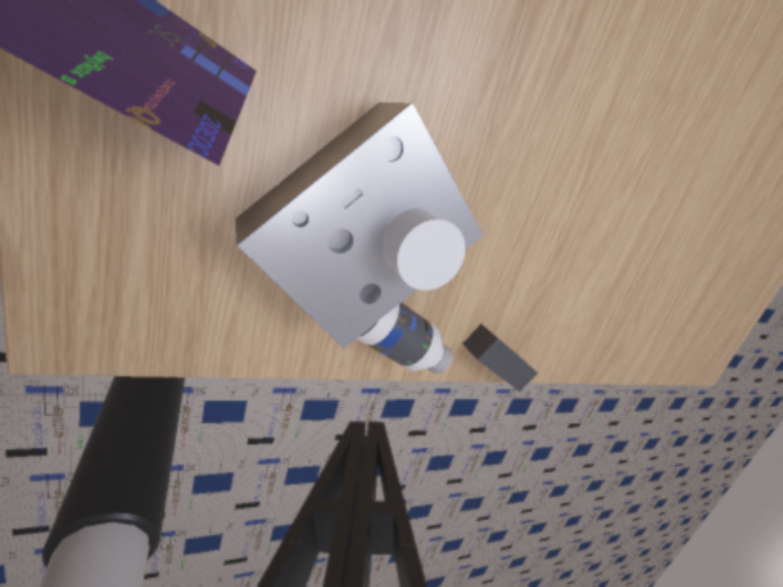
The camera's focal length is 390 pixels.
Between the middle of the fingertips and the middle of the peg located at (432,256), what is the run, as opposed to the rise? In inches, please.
3.5 inches.
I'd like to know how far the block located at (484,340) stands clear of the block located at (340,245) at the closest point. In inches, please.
5.3 inches.
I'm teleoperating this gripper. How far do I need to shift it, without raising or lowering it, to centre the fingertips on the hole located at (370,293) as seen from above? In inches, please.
2.8 inches.
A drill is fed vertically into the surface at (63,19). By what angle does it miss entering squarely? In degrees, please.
67 deg.
